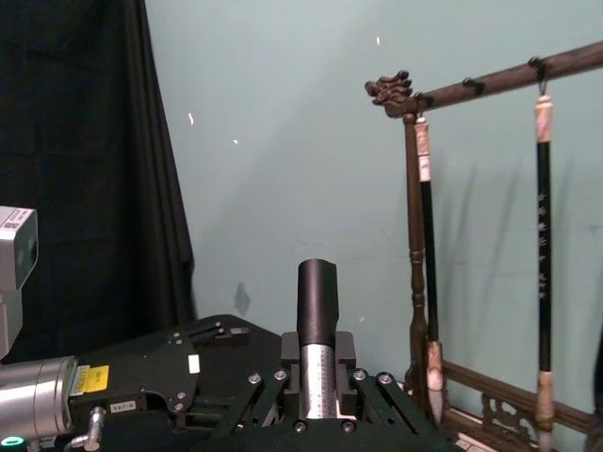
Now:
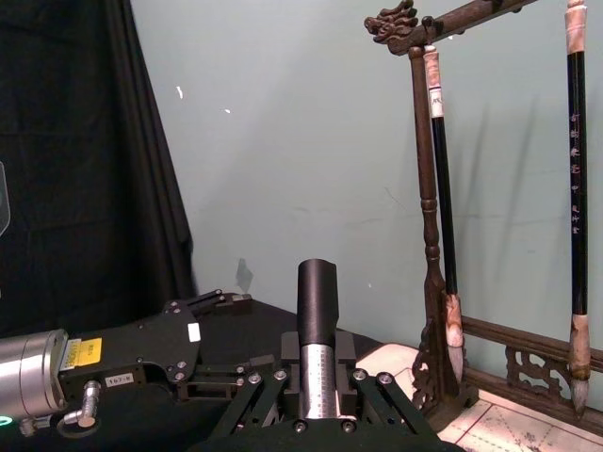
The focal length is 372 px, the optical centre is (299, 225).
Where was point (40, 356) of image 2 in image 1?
[53, 382]
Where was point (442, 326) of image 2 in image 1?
[424, 369]
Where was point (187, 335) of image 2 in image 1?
[187, 367]
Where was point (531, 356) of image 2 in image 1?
[504, 404]
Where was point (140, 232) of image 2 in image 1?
[143, 250]
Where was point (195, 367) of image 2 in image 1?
[193, 398]
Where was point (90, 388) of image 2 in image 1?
[96, 414]
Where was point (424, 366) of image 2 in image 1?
hidden
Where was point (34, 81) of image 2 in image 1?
[53, 104]
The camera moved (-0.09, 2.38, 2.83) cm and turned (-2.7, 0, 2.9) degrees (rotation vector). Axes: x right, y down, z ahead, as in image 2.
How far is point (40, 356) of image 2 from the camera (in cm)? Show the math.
In image 1: (53, 382)
Lens distortion: small
With the camera's turn undone = (53, 382) rotated by (2.7, 0, -2.9) degrees = (65, 374)
Disparity in x = 65 - 40 = 25 px
Pixels from centre = 65 - 299 = -234 px
Depth = (focal length * move right - pixels from centre * move ahead) / disparity = (372 * (-0.09) - (-234) * 2.83) / 25 = (-33.48 - (-662.22)) / 25 = 628.74 / 25 = 25.1 cm
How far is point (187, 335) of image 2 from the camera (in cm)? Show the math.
In image 1: (187, 367)
Lens distortion: small
With the camera's turn undone = (187, 367) rotated by (2.7, 0, -2.9) degrees = (196, 353)
Disparity in y = 353 - 335 = 18 px
Pixels from centre = 353 - 225 = 128 px
Depth = (focal length * move down - pixels from centre * move ahead) / disparity = (372 * 2.38 - 128 * 2.83) / 18 = (885.36 - 362.24) / 18 = 523.12 / 18 = 29.1 cm
